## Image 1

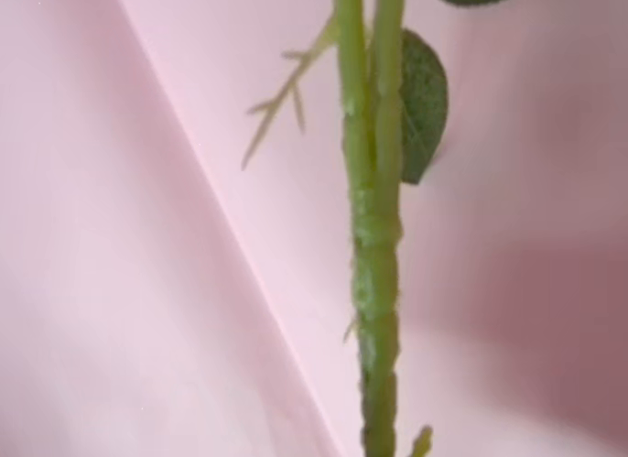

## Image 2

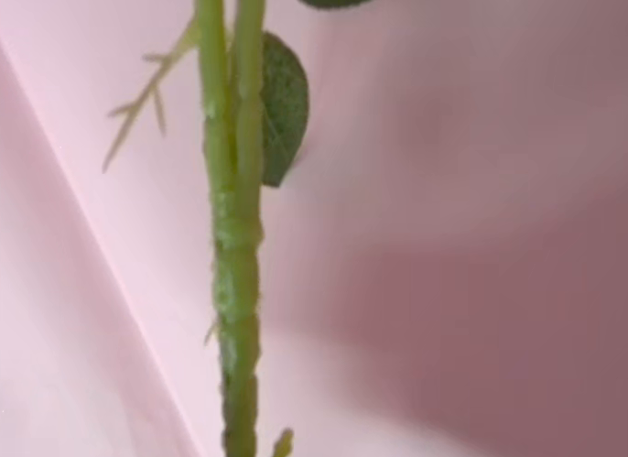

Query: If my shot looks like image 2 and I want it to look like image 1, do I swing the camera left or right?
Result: left
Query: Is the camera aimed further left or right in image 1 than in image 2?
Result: left
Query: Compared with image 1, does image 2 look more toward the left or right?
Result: right
